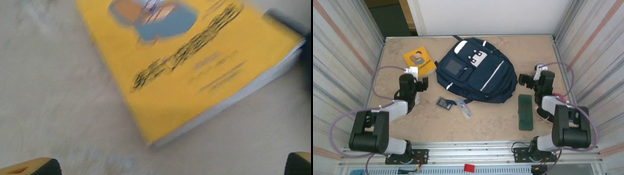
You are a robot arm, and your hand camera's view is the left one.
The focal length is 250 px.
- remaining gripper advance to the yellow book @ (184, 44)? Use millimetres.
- 145 mm
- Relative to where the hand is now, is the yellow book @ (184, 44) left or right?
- right
